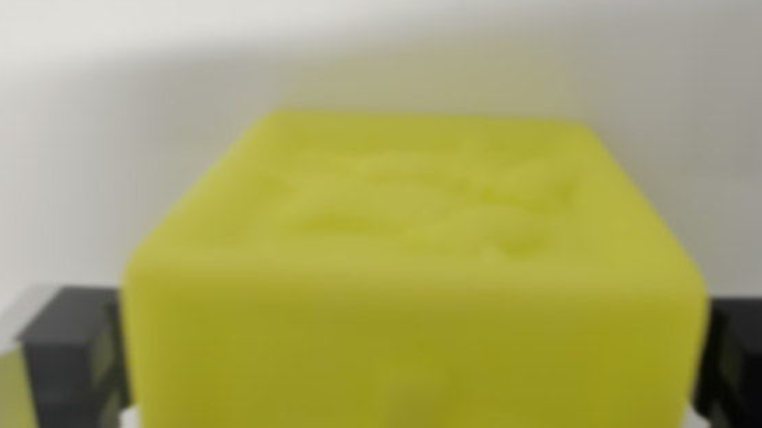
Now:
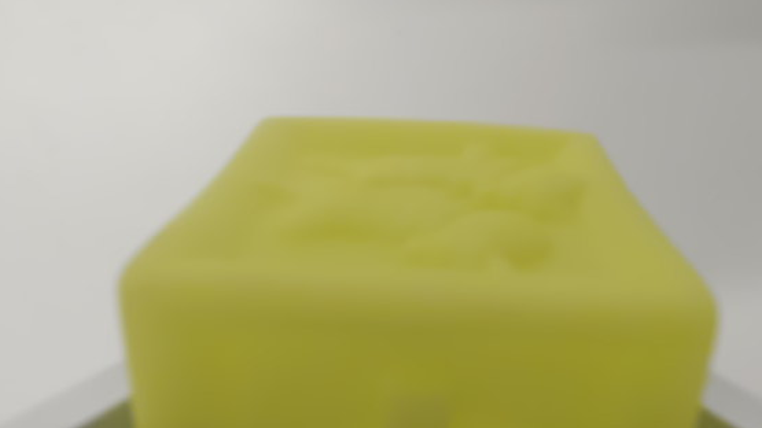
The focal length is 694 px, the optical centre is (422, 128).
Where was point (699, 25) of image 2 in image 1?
out of view
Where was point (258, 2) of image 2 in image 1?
[10, 115]
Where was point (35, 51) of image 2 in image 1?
out of view
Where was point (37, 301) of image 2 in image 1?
out of view
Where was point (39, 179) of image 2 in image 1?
out of view
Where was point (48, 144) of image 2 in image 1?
out of view
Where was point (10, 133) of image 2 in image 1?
out of view
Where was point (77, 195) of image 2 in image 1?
out of view
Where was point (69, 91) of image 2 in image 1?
out of view
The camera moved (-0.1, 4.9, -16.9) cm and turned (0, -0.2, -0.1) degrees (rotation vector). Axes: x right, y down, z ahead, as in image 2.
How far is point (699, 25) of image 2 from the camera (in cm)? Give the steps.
Same point in image 1: out of view, so can't triangulate
Depth by eye ≈ 28.3 cm
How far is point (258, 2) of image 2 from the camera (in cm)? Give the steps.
Same point in image 1: (10, 115)
Lens distortion: small
Corrected for the turn = (10, 115) rotated by (0, 0.2, 0.1) degrees = (13, 114)
Parallax in x = 13 - 258 = -245 px
Pixels from centre = 13 - 422 = -409 px
Depth = (focal length × move right - pixels from centre × move ahead) / parallax = (694 × (-0.1) - (-409) × (-16.9)) / (-245) = (-69.4 - 6912.1) / (-245) = -6981.5 / (-245) = 28.5 cm
